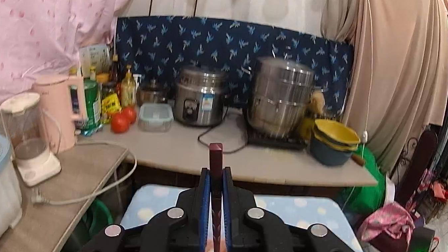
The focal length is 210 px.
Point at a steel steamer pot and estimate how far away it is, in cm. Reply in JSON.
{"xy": [282, 84], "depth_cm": 76.9}
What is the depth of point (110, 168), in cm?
55.0
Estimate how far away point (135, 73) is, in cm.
117.9
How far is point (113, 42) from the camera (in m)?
1.09
